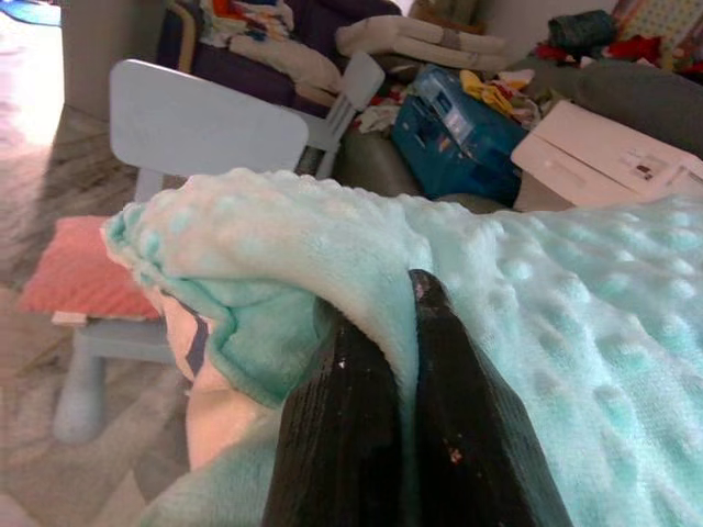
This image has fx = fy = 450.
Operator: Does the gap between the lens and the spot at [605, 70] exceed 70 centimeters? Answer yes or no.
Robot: Yes.
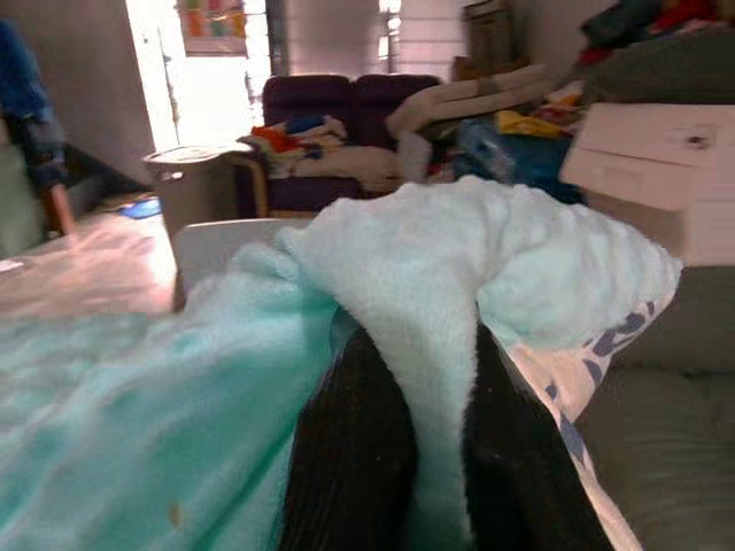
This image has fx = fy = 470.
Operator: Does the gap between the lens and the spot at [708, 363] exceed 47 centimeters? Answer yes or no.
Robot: Yes.
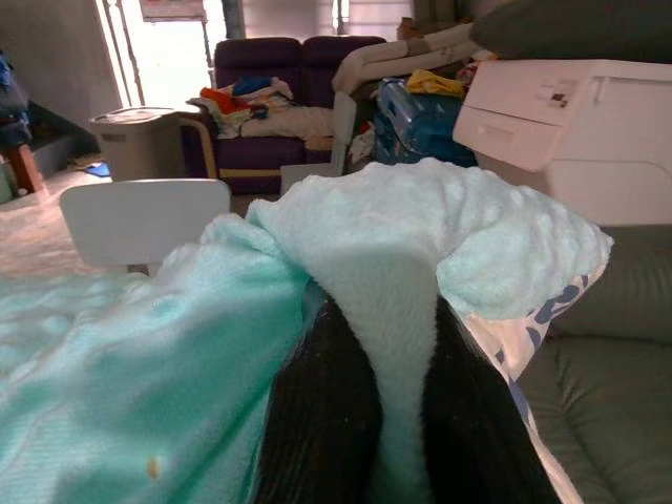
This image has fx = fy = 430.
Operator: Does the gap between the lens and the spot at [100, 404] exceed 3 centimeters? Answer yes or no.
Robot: Yes.
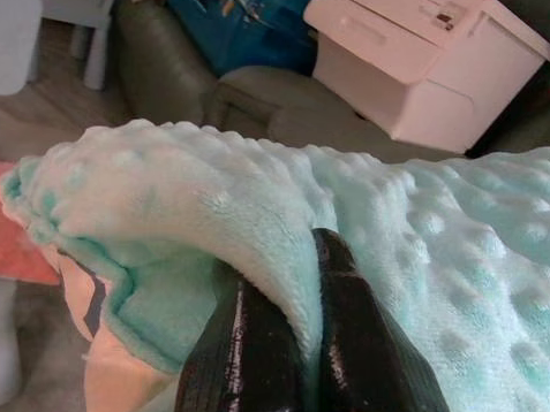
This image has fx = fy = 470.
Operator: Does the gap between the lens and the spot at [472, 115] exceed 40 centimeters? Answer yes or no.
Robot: Yes.
